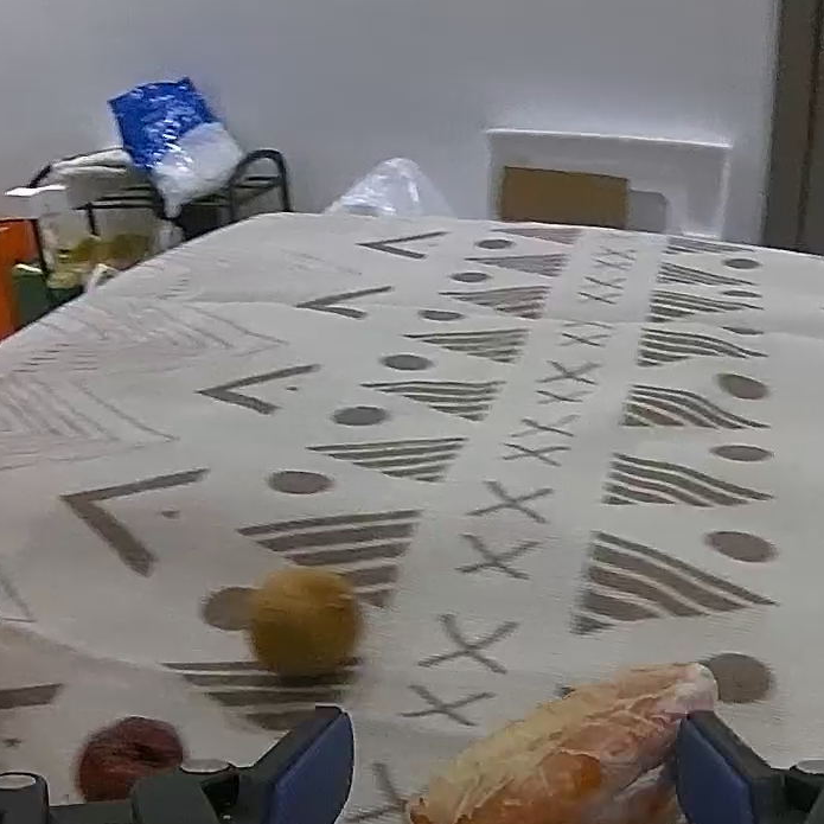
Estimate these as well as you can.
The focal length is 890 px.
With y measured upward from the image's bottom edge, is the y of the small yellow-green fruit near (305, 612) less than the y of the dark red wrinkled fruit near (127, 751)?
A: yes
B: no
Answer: B: no
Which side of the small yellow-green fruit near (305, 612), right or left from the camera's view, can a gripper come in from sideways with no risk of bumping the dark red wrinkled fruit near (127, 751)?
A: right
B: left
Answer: A: right
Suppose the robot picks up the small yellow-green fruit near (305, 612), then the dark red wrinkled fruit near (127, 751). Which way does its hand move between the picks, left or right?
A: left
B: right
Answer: A: left
